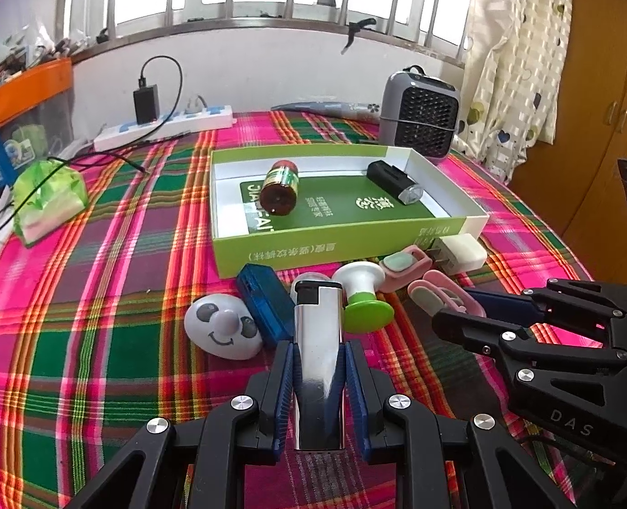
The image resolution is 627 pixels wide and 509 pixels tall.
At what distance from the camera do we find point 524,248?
0.26m

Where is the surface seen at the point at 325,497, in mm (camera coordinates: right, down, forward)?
(5, 111, 93)

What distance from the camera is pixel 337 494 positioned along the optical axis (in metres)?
0.09

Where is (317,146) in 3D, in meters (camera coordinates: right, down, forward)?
(0.004, -0.118, 0.290)

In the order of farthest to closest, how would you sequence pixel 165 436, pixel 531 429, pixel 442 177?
pixel 442 177
pixel 531 429
pixel 165 436

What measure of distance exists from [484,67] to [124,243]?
0.82m

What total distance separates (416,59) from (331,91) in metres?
0.28

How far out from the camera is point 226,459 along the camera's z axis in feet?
0.17

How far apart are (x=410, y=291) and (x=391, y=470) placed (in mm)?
102

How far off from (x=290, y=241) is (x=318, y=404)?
10.3cm

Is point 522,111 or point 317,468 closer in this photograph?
point 317,468

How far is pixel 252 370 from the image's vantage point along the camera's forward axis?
0.14 meters

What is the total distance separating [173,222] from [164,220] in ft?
0.04

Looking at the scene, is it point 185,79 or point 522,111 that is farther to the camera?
point 522,111

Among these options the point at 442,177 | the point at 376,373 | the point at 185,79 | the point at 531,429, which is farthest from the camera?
the point at 185,79

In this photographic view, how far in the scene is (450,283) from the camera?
0.15 metres

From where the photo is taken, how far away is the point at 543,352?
8.3cm

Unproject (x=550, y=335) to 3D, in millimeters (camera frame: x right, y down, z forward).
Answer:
(206, 66, 171)

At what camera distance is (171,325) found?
15.2cm

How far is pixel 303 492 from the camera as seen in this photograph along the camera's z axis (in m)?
0.09

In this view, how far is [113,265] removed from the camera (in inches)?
7.18

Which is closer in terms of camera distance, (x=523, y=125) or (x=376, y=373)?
(x=376, y=373)
